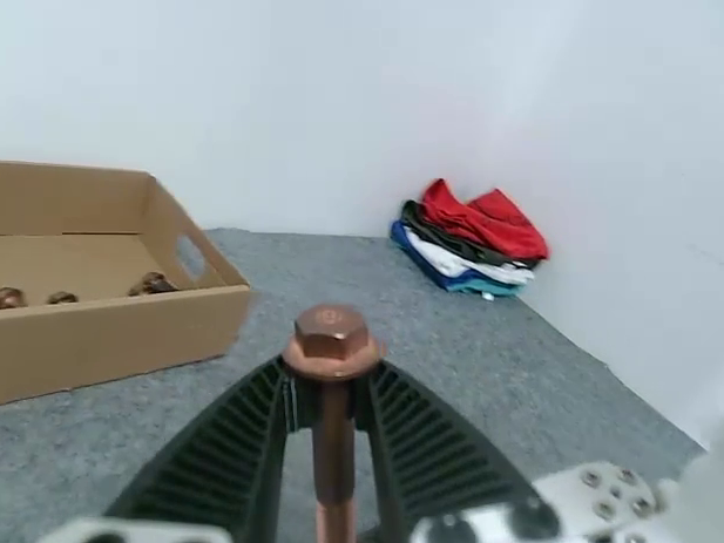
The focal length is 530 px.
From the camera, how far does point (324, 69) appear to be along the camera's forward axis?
575mm

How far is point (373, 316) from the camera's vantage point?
1.888 feet

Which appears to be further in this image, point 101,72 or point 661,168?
point 661,168

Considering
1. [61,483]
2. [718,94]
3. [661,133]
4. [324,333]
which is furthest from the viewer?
[661,133]

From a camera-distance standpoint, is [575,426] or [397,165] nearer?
[575,426]

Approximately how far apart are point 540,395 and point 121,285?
0.430 meters

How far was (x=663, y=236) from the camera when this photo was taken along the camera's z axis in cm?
63.6

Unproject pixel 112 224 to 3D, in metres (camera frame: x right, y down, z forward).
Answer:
(-0.237, -0.045, 0.504)

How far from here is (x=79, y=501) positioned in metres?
0.283

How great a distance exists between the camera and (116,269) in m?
0.468

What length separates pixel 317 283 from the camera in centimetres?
58.7

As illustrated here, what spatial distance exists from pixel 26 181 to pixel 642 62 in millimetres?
672

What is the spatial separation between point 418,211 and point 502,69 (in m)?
0.223

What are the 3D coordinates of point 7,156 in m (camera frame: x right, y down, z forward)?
(-0.301, -0.098, 0.451)

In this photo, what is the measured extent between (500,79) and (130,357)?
0.609 m

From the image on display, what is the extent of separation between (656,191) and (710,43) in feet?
0.553

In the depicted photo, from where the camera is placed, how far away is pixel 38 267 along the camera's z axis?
1.407ft

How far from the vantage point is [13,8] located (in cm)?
39.7

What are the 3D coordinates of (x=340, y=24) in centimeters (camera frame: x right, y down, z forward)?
(-2.2, -25.9, 55.6)

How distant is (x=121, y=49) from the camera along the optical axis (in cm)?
45.5

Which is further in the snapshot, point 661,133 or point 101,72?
point 661,133

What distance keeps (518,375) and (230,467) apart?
0.540m

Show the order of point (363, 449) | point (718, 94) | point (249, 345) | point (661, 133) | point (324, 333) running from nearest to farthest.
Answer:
point (324, 333) → point (363, 449) → point (249, 345) → point (718, 94) → point (661, 133)
